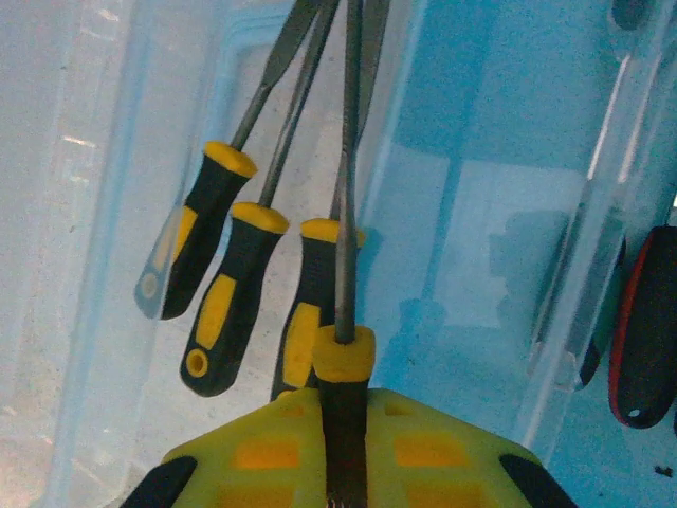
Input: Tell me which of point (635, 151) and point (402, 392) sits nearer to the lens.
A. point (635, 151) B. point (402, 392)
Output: A.
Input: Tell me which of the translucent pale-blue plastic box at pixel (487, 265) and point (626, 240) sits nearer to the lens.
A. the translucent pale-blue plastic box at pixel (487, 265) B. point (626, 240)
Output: B.
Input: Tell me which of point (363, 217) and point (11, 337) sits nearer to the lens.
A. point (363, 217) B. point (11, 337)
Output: A.
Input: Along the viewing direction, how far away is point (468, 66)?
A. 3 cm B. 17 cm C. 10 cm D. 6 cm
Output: B.
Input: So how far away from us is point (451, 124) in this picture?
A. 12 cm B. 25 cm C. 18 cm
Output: C.
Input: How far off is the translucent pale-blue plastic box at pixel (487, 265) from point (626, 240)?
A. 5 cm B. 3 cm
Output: A.
